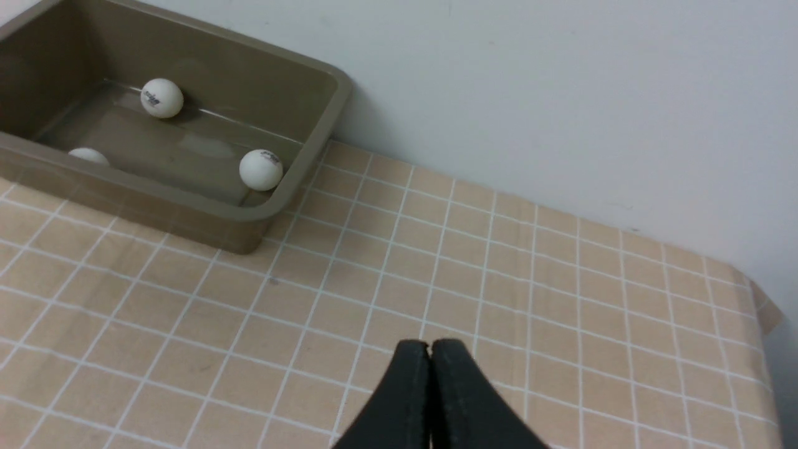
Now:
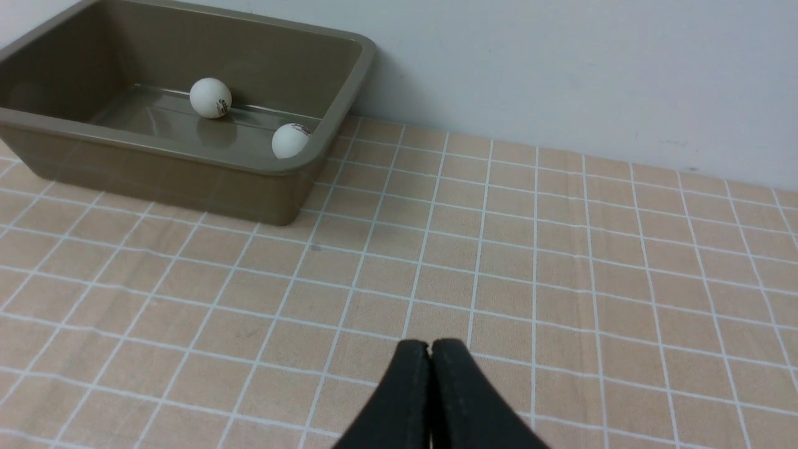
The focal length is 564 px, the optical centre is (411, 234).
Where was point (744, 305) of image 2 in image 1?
[657, 374]
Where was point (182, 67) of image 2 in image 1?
[151, 70]
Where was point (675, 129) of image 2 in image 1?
[623, 194]
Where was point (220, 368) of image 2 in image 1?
[172, 402]
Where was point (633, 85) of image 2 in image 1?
[590, 152]
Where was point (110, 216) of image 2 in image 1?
[73, 228]
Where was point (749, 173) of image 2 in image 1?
[683, 240]
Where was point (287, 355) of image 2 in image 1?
[237, 393]
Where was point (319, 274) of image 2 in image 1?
[275, 310]
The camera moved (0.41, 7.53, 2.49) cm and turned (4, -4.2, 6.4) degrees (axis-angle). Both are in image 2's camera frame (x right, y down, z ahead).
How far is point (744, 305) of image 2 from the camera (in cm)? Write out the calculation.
Match in image 1: (657, 374)
Lens distortion: small
Without the rotation = (657, 374) rotated by (-4, 4.2, -6.4) degrees = (731, 390)
Disparity in y = 390 - 305 = 85 px
Pixels from centre = 390 - 234 = 156 px
Depth = (focal length * move down - pixels from centre * move ahead) / disparity = (564 * 7.53 - 156 * 2.49) / 85 = (4246.92 - 388.44) / 85 = 3858.48 / 85 = 45.4 cm
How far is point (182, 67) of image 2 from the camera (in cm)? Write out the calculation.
Match in image 1: (151, 70)
Lens distortion: small
Without the rotation = (151, 70) rotated by (-4, 4.2, -6.4) degrees = (190, 142)
Disparity in y = 142 - 67 = 75 px
Pixels from centre = 142 - 234 = -92 px
Depth = (focal length * move down - pixels from centre * move ahead) / disparity = (564 * 7.53 - (-92) * 2.49) / 75 = (4246.92 - (-229.08)) / 75 = 4476 / 75 = 59.7 cm
